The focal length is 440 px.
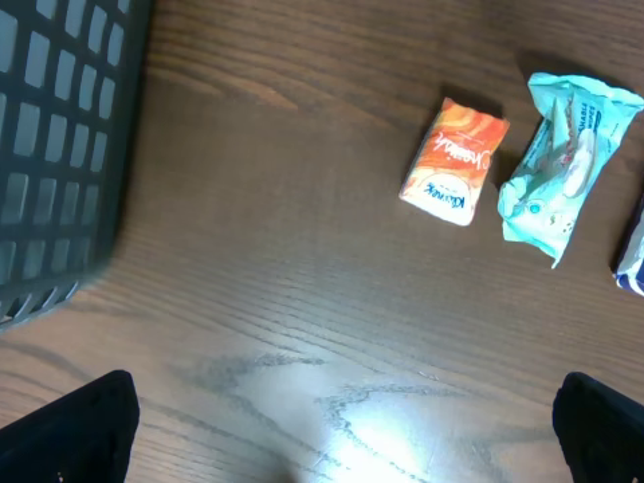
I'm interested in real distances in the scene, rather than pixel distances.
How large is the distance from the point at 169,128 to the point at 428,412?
0.294m

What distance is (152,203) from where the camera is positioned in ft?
1.145

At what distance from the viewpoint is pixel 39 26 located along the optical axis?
220 mm

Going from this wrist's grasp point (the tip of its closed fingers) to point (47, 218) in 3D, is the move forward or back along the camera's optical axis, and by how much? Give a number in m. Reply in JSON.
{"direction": "forward", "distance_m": 0.160}

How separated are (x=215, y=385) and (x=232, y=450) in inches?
2.06

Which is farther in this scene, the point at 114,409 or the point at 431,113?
the point at 431,113

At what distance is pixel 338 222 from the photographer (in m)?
0.327

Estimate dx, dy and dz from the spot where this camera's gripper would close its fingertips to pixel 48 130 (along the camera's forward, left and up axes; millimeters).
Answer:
(146, 151, 94)

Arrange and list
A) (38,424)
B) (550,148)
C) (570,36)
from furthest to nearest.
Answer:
(570,36) > (550,148) > (38,424)

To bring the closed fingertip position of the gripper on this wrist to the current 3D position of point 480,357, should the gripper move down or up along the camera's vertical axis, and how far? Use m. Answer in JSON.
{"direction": "down", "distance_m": 0.051}

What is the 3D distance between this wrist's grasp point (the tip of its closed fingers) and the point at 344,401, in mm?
250

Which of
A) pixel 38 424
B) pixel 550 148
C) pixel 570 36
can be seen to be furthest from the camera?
pixel 570 36

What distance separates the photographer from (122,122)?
322 mm

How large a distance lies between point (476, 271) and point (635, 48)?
193mm

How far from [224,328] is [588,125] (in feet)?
0.949

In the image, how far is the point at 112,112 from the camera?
30.2cm

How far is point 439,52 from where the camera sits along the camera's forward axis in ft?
1.032

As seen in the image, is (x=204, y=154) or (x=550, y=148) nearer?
(x=550, y=148)

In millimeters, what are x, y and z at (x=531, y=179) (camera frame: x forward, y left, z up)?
(275, -136, 40)

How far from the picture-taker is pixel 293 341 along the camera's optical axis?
334 millimetres

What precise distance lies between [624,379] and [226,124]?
0.348 metres

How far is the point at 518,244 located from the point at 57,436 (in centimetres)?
30.1

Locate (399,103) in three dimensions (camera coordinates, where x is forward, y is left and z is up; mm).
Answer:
(319, -57, 101)

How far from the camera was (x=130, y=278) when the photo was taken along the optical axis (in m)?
0.353

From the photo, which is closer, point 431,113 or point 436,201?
point 436,201

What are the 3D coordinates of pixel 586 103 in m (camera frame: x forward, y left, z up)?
(0.263, -0.166, 0.086)

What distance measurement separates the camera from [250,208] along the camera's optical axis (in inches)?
13.28
